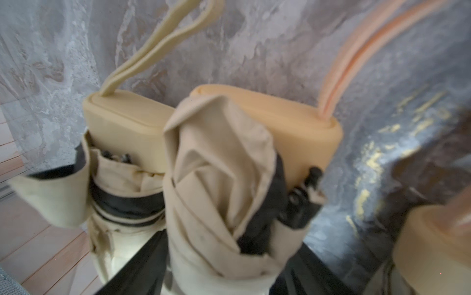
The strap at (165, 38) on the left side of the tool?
yep

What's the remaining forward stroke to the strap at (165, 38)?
roughly 19 millimeters

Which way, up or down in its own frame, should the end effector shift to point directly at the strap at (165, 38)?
up

